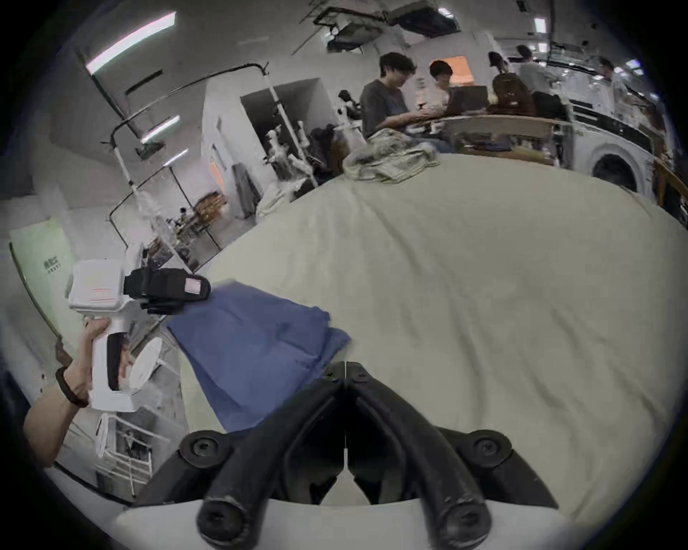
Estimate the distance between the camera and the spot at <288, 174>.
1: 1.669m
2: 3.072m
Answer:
2
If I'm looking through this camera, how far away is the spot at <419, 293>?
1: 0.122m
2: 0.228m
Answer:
2
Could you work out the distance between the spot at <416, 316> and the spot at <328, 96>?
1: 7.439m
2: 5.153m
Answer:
2
